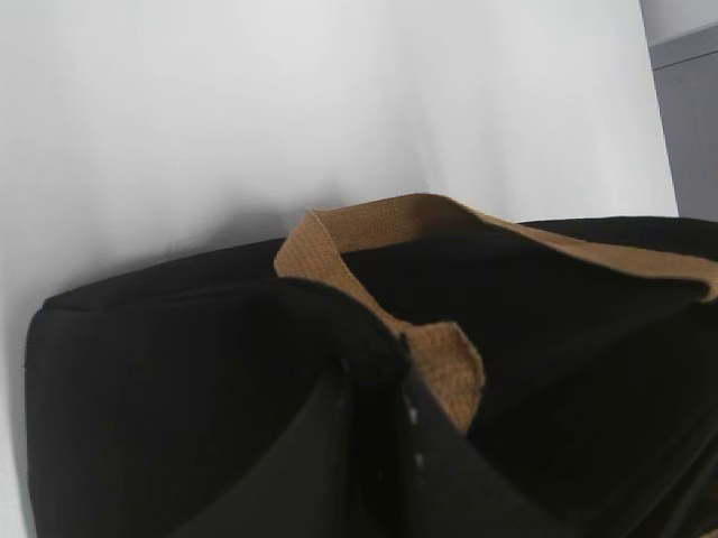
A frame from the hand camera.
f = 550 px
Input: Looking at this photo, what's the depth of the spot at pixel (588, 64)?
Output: approximately 554 mm
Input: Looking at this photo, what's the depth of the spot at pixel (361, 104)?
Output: approximately 344 mm
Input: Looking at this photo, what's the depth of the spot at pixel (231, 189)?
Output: approximately 283 mm
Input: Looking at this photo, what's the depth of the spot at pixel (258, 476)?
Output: approximately 74 mm
